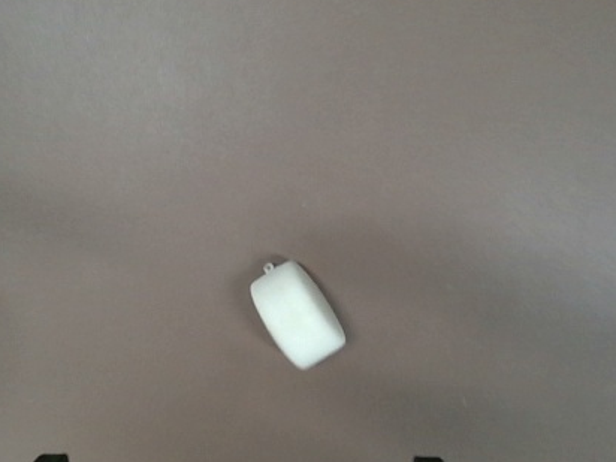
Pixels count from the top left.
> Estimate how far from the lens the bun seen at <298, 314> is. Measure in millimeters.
The bun seen at <298, 314> sits about 339 mm away.
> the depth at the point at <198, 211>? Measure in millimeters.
367 mm or so.
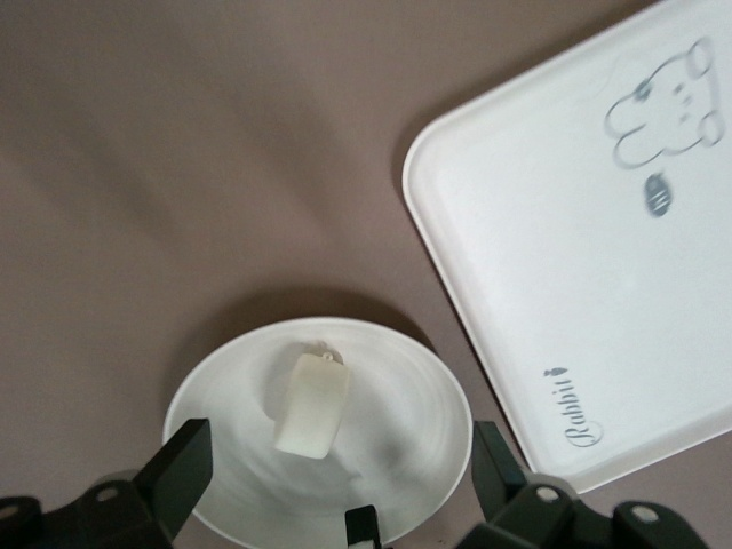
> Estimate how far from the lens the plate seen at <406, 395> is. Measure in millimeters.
The plate seen at <406, 395> sits about 288 mm away.
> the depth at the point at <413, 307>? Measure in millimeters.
280 mm or so.
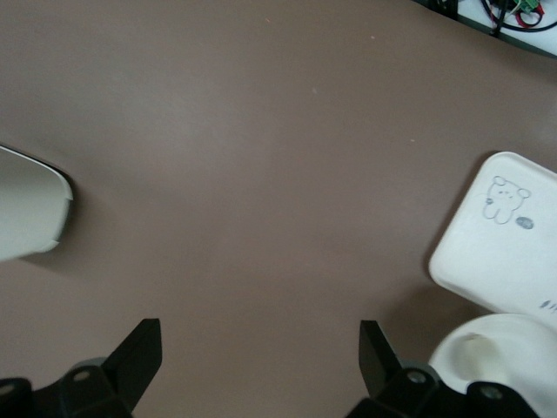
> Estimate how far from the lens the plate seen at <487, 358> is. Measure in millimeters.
The plate seen at <487, 358> sits about 516 mm away.
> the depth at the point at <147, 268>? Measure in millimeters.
530 mm or so.
